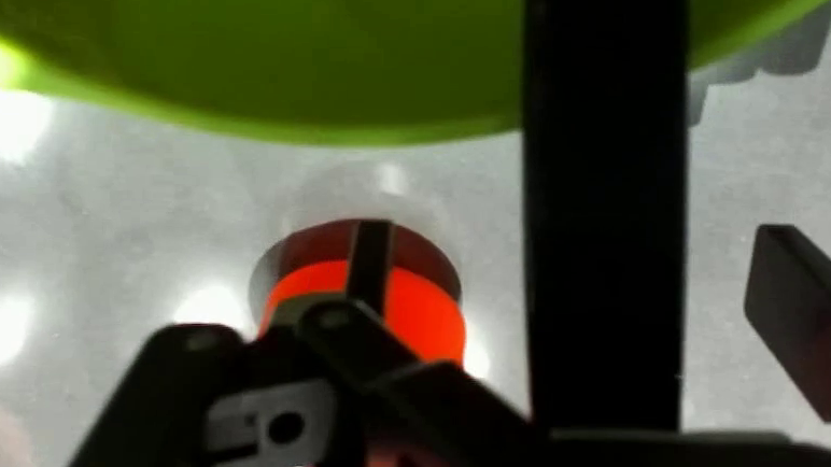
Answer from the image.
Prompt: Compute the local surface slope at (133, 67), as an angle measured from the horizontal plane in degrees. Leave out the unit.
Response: 89

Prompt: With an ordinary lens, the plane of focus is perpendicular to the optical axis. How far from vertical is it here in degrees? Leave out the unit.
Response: 53

